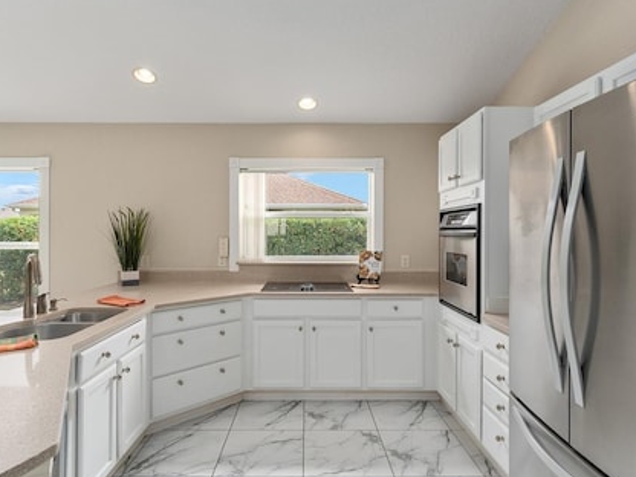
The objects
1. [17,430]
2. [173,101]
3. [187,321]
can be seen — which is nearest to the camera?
[17,430]

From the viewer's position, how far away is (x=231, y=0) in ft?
7.08

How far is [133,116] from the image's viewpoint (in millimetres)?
3262

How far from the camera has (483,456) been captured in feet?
7.39

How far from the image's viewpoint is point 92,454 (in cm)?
176

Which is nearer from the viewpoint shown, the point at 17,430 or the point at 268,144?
the point at 17,430

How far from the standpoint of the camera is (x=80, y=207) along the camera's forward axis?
11.0 ft

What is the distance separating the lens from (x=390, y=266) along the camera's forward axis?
345cm

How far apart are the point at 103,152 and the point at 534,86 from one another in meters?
3.42

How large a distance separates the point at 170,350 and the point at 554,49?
3.06 metres

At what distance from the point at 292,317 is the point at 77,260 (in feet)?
6.61

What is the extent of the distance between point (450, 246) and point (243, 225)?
5.90ft

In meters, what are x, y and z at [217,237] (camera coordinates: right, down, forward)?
(-0.90, -0.01, 3.43)

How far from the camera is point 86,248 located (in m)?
3.37

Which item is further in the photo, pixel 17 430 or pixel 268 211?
pixel 268 211

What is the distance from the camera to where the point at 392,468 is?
6.99 ft

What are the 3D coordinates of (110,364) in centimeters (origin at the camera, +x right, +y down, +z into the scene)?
(-104, 63, 193)

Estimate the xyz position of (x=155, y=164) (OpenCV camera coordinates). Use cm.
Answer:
(-144, -65, 339)

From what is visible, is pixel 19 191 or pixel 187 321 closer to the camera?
pixel 187 321

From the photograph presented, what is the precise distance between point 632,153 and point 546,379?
2.42 ft

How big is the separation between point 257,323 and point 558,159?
7.50 ft

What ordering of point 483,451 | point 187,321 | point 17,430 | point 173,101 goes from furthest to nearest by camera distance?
1. point 173,101
2. point 187,321
3. point 483,451
4. point 17,430

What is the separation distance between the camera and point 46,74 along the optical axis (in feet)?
8.97
